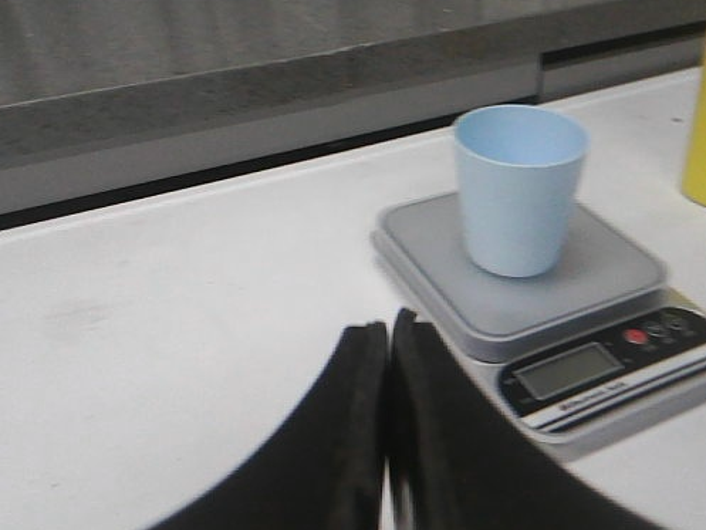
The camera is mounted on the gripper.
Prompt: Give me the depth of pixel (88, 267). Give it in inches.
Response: About 19.8 in.

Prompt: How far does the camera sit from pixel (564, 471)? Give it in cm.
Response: Roughly 7.4 cm.

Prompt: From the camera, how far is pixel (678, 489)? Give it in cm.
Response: It's about 33.8 cm away.

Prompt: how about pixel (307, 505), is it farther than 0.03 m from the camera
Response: Yes.

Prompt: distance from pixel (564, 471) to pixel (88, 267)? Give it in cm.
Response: Roughly 47.6 cm.

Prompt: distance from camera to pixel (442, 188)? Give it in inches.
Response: 22.5 in, roughly.

